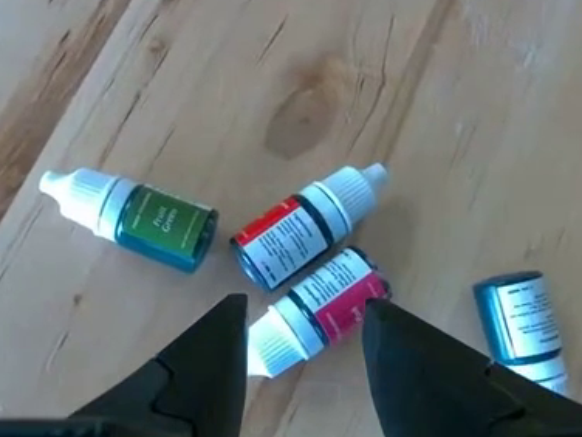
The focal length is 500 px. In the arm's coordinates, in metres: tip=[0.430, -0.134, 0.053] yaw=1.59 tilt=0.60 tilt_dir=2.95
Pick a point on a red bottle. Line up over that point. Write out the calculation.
Red bottle: at (304, 230)
Where the gripper would land: (297, 327)
Error right in the picture ≈ 0.003 m
Error up in the picture ≈ 0.027 m
Picture right, in the arm's axes = (cos(yaw), sin(yaw)) = (cos(1.59), sin(1.59)) = (-0.019, 1.000)
Picture up, in the arm's axes = (-sin(yaw), cos(yaw)) = (-1.000, -0.019)
Move = error right * picture right + error up * picture up = 0.003 * (-0.019, 1.000) + 0.027 * (-1.000, -0.019) = (-0.027, 0.002) m
New position = tip + move = (0.430, -0.134) + (-0.027, 0.002) = (0.403, -0.132) m
Distance to move = sqrt((-0.027)^2 + 0.002^2) = 0.027 m
Lined up to begin with (within 0.02 m)? 0.027 >= 0.02, so no
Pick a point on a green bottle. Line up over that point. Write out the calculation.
Green bottle: at (135, 219)
Where the gripper would land: (297, 327)
Error right in the picture ≈ -0.043 m
Error up in the picture ≈ 0.029 m
Picture right, in the arm's axes = (cos(yaw), sin(yaw)) = (cos(1.59), sin(1.59)) = (-0.019, 1.000)
Picture up, in the arm's axes = (-sin(yaw), cos(yaw)) = (-1.000, -0.019)
Move = error right * picture right + error up * picture up = -0.043 * (-0.019, 1.000) + 0.029 * (-1.000, -0.019) = (-0.028, -0.044) m
New position = tip + move = (0.430, -0.134) + (-0.028, -0.044) = (0.402, -0.178) m
Distance to move = sqrt((-0.028)^2 + (-0.044)^2) = 0.052 m
Lined up to begin with (within 0.02 m)? 0.052 >= 0.02, so no
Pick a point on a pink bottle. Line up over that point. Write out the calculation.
Pink bottle: at (311, 307)
Where the gripper would land: (297, 327)
Error right in the picture ≈ 0.004 m
Error up in the picture ≈ 0.006 m
Picture right, in the arm's axes = (cos(yaw), sin(yaw)) = (cos(1.59), sin(1.59)) = (-0.019, 1.000)
Picture up, in the arm's axes = (-sin(yaw), cos(yaw)) = (-1.000, -0.019)
Move = error right * picture right + error up * picture up = 0.004 * (-0.019, 1.000) + 0.006 * (-1.000, -0.019) = (-0.006, 0.004) m
New position = tip + move = (0.430, -0.134) + (-0.006, 0.004) = (0.424, -0.130) m
Distance to move = sqrt((-0.006)^2 + 0.004^2) = 0.007 m
Lined up to begin with (within 0.02 m)? 0.007 < 0.02, so yes
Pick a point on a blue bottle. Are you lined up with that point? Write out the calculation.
Blue bottle: at (520, 324)
Where the gripper would land: (297, 327)
Error right in the picture ≈ 0.064 m
Error up in the picture ≈ 0.001 m
Picture right, in the arm's axes = (cos(yaw), sin(yaw)) = (cos(1.59), sin(1.59)) = (-0.019, 1.000)
Picture up, in the arm's axes = (-sin(yaw), cos(yaw)) = (-1.000, -0.019)
Move = error right * picture right + error up * picture up = 0.064 * (-0.019, 1.000) + 0.001 * (-1.000, -0.019) = (-0.002, 0.064) m
New position = tip + move = (0.430, -0.134) + (-0.002, 0.064) = (0.428, -0.070) m
Distance to move = sqrt((-0.002)^2 + 0.064^2) = 0.064 m
Lined up (within 0.02 m)? 0.064 >= 0.02, so no
